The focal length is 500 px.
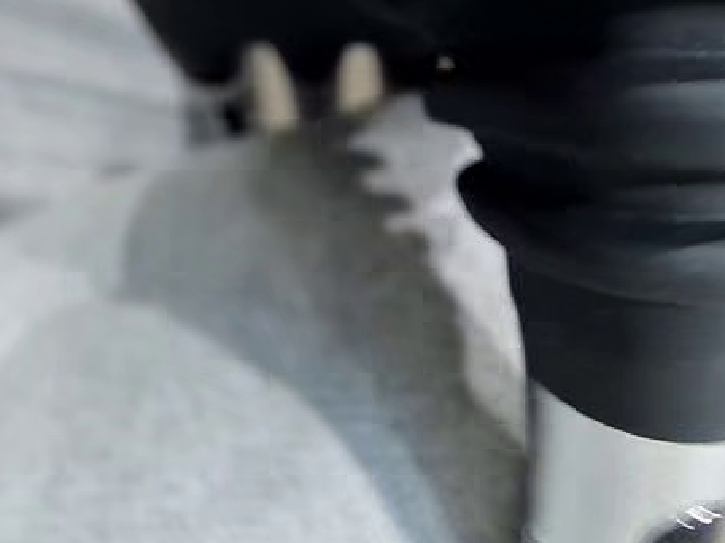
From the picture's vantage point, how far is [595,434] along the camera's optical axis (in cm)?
7.6

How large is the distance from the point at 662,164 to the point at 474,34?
0.100ft

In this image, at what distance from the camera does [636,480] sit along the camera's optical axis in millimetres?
75

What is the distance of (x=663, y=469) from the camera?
0.241 ft

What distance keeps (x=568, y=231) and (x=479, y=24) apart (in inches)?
1.17

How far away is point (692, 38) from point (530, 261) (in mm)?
31

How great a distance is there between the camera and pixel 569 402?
78 millimetres

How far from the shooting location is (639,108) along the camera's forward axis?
0.052 m

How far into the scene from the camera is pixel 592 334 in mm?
70

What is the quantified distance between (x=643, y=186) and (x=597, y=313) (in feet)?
0.064

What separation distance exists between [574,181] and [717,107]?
0.017m

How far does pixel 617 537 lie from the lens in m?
0.080

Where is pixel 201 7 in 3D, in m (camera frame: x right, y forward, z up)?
(-0.055, 0.174, 0.090)

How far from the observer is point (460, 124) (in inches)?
2.86

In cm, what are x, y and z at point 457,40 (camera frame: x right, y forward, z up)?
(1.3, 6.9, 3.2)

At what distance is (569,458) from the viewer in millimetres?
80

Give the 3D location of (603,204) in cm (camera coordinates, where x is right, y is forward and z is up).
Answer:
(3.0, 6.1, 0.8)

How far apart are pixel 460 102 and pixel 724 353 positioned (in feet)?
0.161
